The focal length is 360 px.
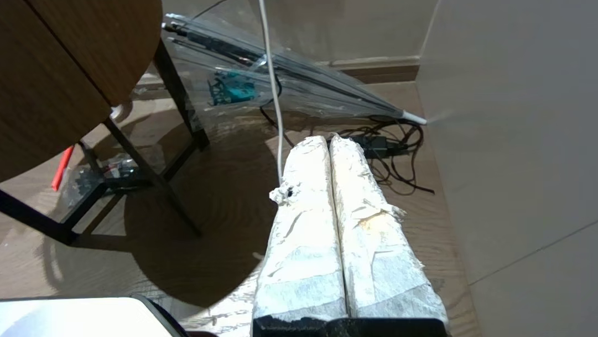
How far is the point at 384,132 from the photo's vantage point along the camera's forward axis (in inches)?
32.67

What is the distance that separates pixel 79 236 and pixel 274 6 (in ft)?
2.23

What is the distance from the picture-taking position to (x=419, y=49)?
0.78 metres

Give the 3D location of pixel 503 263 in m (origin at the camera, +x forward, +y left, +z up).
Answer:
(0.514, -0.296, -0.136)

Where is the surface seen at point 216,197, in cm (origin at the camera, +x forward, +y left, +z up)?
(87.4, 20.3, -6.9)

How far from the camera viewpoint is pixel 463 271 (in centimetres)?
66.0

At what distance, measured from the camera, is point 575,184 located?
36.1 cm

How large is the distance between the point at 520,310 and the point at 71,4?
61.7cm

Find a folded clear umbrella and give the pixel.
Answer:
[284,73]

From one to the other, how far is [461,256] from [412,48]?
444 mm

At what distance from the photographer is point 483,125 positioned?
542 millimetres

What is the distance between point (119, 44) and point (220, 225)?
550mm

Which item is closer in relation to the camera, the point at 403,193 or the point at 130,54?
the point at 130,54

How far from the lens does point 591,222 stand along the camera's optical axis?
0.34 m

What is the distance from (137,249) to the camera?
2.668ft

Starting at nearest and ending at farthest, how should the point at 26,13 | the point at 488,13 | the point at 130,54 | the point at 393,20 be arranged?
the point at 26,13
the point at 130,54
the point at 488,13
the point at 393,20

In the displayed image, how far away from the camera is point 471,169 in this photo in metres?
0.60

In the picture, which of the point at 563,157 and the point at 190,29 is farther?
the point at 190,29
